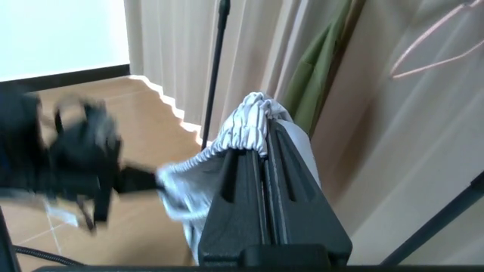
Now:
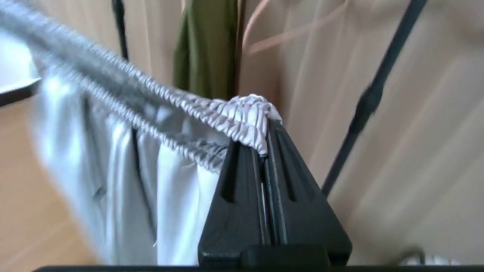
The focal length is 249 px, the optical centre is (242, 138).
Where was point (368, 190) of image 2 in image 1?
[456, 255]
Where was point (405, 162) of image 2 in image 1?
out of view
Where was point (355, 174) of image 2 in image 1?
[443, 232]
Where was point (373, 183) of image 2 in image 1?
[466, 250]
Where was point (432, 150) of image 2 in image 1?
out of view
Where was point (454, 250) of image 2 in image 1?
out of view
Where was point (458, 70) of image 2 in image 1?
out of view
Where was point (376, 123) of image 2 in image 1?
out of view
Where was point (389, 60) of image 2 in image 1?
out of view
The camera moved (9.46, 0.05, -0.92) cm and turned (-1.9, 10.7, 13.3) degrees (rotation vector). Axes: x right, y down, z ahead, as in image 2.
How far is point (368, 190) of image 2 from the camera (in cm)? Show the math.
Match in image 1: (456, 255)
Lens distortion: small
With the camera's turn undone = (456, 255) rotated by (1.9, -10.7, -13.3) degrees = (400, 191)
Shift in x = 400 - 368 = 32 px
Pixels from centre = 400 - 242 = 158 px
Depth = (focal length * move right - pixels from centre * move ahead) / shift = (249 * 9.46 - 158 * (-0.92)) / 32 = (2355.54 - (-145.36)) / 32 = 2500.9 / 32 = 78.2 cm
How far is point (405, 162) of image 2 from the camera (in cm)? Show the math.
Match in image 1: out of view, so can't triangulate
Depth ~ 68.0 cm
